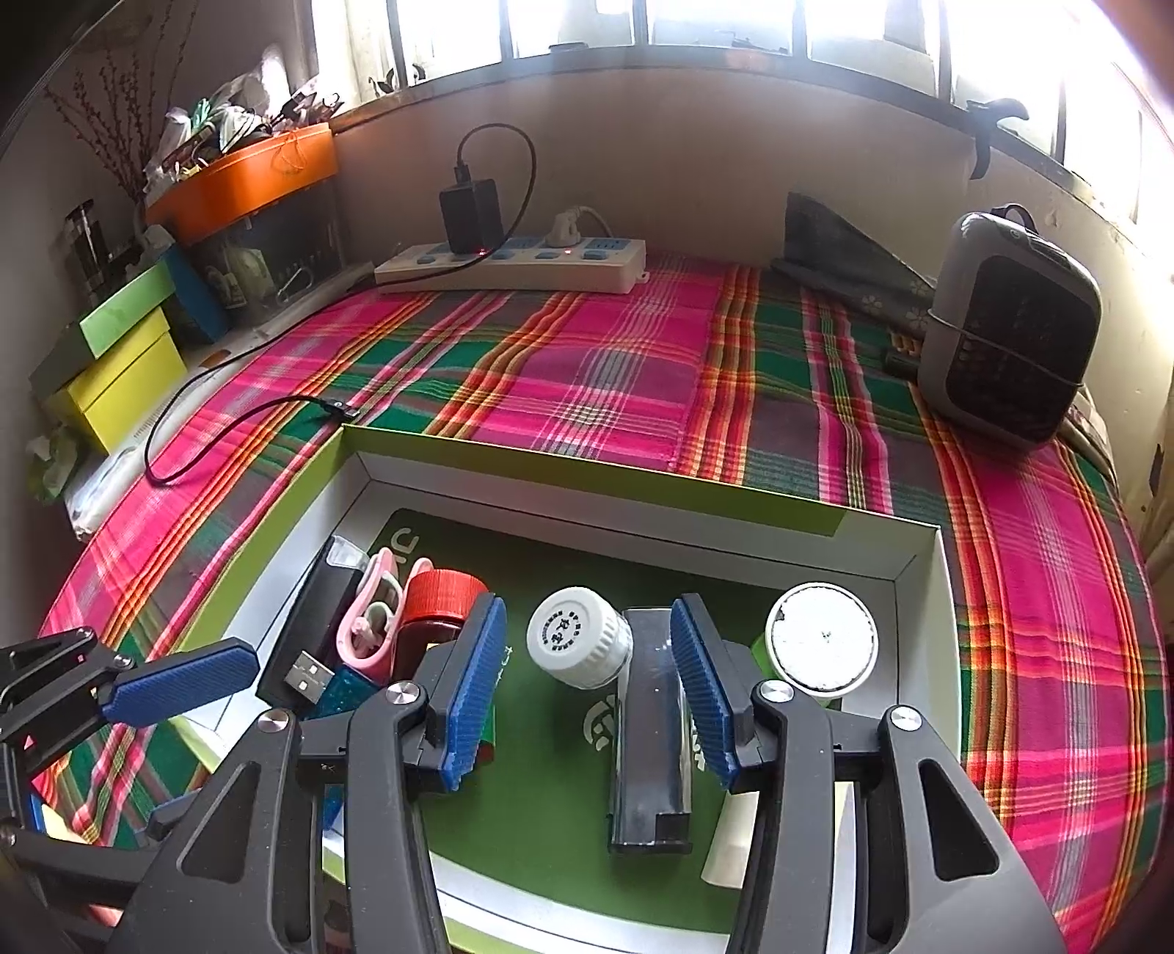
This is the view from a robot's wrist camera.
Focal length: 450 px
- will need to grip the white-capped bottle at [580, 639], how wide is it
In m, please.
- 0.031m.
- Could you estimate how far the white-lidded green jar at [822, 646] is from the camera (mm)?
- 102mm.
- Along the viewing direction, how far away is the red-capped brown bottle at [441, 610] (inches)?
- 4.8in.
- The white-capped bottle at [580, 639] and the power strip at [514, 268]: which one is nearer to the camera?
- The white-capped bottle.
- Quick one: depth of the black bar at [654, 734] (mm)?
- 112mm.
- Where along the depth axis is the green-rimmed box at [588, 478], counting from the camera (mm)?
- 155mm.
